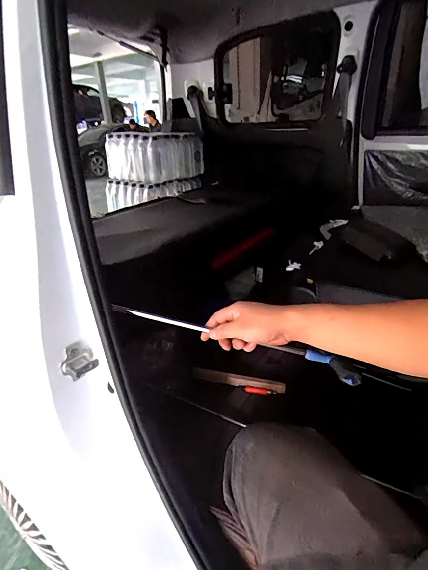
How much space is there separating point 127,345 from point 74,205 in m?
0.62

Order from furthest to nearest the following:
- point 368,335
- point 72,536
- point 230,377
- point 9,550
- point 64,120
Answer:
point 9,550
point 230,377
point 72,536
point 368,335
point 64,120

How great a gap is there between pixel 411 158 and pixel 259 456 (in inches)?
52.64

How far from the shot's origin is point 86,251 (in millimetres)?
457

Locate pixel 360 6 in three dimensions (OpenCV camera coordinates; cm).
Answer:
(50.9, -96.9, 110.8)

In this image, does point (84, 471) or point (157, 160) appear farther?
point (157, 160)

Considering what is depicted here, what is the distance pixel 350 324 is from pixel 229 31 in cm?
141.7

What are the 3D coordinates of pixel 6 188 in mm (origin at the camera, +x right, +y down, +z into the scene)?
(-282, -131, 432)

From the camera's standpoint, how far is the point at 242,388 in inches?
35.99

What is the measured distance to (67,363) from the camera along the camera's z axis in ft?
1.69

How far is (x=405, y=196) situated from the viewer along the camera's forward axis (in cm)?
141.1

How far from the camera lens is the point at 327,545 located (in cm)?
41.9

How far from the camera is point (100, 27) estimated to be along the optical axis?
1.56m

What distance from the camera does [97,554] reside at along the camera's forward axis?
583mm

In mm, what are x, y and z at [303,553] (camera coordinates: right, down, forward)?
(120, 360, 427)

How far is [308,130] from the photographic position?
1488 mm

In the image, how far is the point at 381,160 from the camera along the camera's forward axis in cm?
135.6

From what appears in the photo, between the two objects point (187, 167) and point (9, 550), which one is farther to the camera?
point (187, 167)

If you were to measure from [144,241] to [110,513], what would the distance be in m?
0.61

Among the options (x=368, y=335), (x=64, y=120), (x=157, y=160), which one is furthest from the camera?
(x=157, y=160)

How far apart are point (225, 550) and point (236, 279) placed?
923 millimetres

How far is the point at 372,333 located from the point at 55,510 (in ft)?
2.02

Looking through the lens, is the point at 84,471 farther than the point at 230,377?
No
